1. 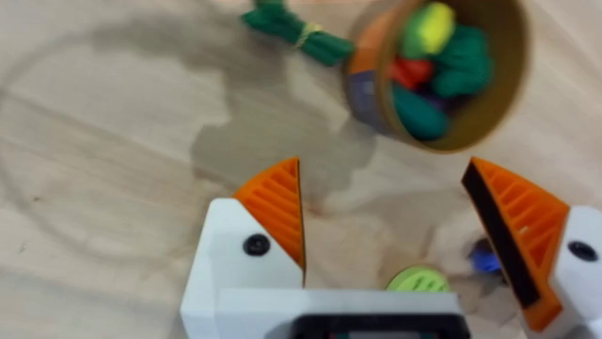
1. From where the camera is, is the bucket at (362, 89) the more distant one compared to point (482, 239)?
No
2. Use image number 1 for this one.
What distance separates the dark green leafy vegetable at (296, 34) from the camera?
30.2 centimetres
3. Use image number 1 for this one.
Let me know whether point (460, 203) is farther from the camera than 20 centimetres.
Yes
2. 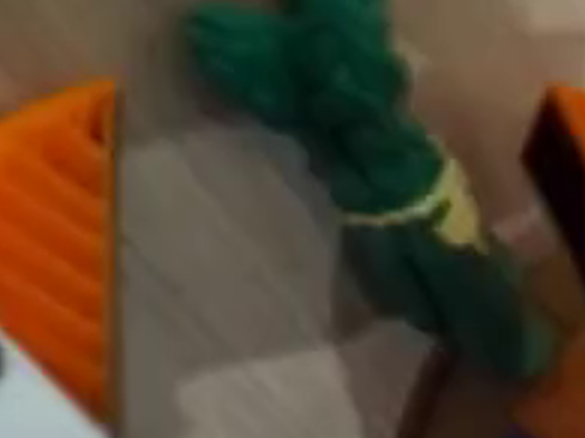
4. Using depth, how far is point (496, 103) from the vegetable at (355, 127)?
4.8 centimetres
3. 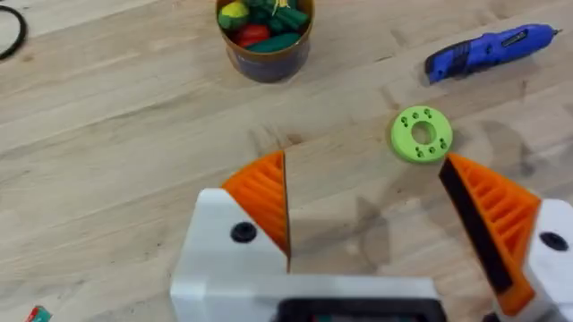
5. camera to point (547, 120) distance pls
52.6 centimetres
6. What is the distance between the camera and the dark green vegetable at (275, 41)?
48.7 centimetres
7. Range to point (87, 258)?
46.5 centimetres
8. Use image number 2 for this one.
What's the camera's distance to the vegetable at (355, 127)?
17.9 centimetres
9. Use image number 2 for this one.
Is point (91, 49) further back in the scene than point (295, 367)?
No
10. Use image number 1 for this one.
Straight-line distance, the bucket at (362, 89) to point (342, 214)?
13.1 centimetres
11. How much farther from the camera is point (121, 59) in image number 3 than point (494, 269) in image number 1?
10.2 centimetres
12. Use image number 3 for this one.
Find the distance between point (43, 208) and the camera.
48.1 centimetres
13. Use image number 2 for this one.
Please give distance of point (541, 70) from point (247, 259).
6.6 centimetres
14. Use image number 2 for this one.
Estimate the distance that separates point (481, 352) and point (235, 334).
4.9 centimetres
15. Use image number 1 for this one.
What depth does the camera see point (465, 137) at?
31.5 centimetres
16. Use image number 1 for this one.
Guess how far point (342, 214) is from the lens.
36.3 centimetres
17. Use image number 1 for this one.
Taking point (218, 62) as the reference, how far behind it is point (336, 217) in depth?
6.6 centimetres
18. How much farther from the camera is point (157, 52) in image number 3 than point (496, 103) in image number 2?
33.0 centimetres
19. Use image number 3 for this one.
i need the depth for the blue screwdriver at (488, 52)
50.8 centimetres
